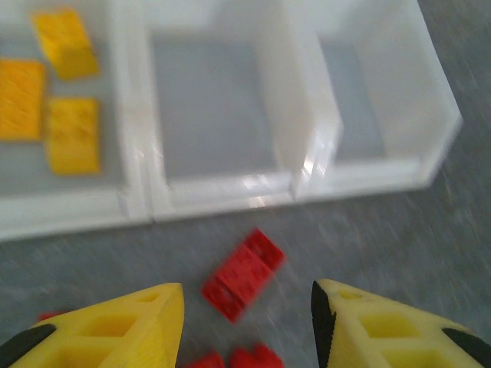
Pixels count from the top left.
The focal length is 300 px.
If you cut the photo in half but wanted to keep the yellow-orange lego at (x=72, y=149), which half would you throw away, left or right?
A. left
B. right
B. right
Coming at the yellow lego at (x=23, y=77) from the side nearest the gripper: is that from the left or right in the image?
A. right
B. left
A. right
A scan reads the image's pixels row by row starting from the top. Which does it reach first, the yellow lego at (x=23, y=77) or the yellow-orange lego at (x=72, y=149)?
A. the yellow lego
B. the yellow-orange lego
A. the yellow lego
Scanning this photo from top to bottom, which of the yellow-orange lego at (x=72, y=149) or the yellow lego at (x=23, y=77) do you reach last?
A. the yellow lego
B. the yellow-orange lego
B. the yellow-orange lego
